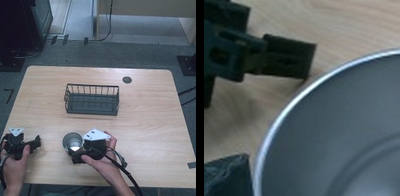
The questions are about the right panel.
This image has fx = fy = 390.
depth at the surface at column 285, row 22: 0.34 metres
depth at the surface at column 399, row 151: 0.15 metres
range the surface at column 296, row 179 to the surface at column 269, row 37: 0.13 metres
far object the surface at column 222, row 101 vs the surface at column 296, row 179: the surface at column 222, row 101
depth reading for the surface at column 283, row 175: 0.13 metres
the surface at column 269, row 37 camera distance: 0.24 metres
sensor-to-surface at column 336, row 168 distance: 0.15 metres
